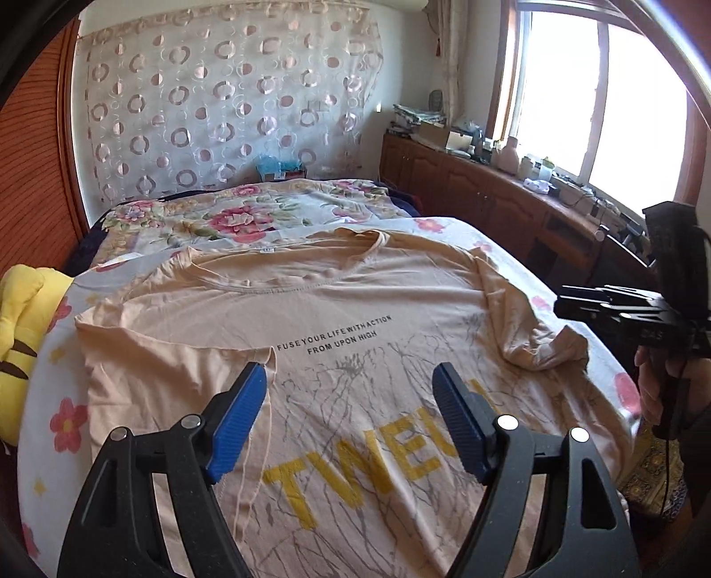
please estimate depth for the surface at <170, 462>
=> 0.052 metres
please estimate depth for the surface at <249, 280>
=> 0.268 metres
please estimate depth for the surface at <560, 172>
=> 1.125 metres
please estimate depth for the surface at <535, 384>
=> 0.197 metres
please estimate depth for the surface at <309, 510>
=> 0.120 metres
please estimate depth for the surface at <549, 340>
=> 0.228 metres
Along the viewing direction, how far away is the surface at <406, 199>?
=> 1.258 metres
